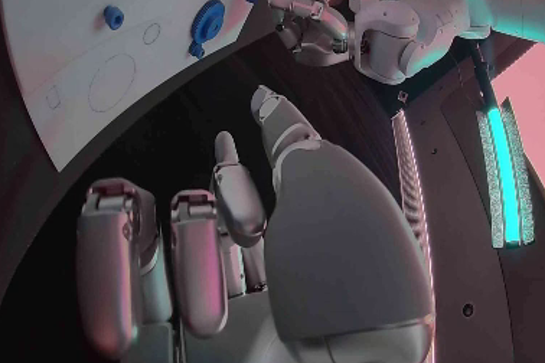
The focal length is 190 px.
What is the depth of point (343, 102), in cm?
153.4
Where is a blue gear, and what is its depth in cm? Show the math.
Pixel: (208, 22)
Edge pixels: (197, 42), (218, 0)
Apparent span = sqrt((218 - 197)^2 + (42 - 0)^2) = 47 px
Actual span ≈ 5.9 cm
Depth = focal length * actual span / apparent span = 190 * 5.9 / 47 = 23.9 cm
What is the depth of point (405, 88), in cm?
233.5
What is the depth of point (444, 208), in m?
1.225
